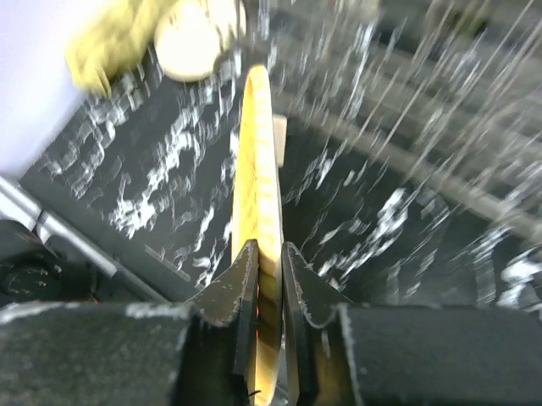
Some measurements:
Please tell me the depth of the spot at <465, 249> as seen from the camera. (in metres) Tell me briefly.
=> Seen from the camera, the spot at <465, 249> lies at a depth of 0.333 metres.
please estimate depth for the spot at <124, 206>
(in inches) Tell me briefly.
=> The spot at <124, 206> has a depth from the camera of 18.4 inches.
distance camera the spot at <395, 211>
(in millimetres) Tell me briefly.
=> The spot at <395, 211> lies at roughly 365 millimetres from the camera.
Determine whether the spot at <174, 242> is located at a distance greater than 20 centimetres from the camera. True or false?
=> true
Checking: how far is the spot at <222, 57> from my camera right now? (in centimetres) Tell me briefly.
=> The camera sees the spot at <222, 57> at a depth of 51.5 centimetres.
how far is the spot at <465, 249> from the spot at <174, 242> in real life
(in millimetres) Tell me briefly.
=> Going straight from the spot at <174, 242> to the spot at <465, 249> covers 335 millimetres.
